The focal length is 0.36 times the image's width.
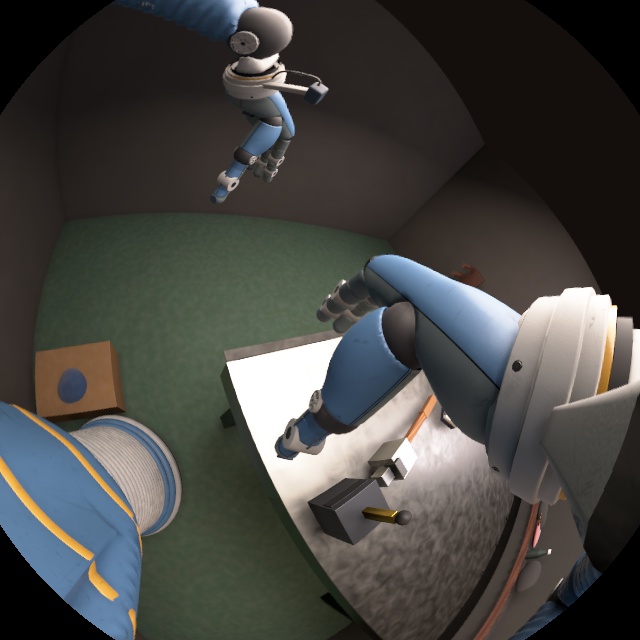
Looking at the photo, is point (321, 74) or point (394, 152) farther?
point (394, 152)

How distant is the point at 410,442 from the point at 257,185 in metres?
2.136

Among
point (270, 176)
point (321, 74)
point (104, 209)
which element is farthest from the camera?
point (104, 209)

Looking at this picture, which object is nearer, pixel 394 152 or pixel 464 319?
pixel 464 319

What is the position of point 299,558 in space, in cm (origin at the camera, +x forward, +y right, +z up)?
(81.1, -12.0, -139.4)

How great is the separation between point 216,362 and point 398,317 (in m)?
1.328

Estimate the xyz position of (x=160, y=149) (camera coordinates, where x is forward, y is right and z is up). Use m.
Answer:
(1.021, -1.135, 1.213)

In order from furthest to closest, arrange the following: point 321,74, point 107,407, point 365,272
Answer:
point 321,74
point 107,407
point 365,272

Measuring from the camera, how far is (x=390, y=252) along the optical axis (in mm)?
3348

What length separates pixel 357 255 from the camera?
2.719 metres

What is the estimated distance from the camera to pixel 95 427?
49.8cm

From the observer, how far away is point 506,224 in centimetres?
203.9

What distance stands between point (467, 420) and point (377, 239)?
3.615m

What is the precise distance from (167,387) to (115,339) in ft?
1.425

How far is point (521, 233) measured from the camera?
190.6cm

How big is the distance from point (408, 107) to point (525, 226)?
195.7 centimetres

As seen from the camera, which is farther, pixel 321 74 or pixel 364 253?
pixel 364 253

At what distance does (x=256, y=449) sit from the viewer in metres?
0.455

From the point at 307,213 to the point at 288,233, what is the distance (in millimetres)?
368

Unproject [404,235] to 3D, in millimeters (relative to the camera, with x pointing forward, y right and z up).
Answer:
(3273, 1331, 1331)

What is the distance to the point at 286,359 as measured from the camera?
2.012 ft

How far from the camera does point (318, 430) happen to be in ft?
0.513

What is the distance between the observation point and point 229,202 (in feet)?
5.875
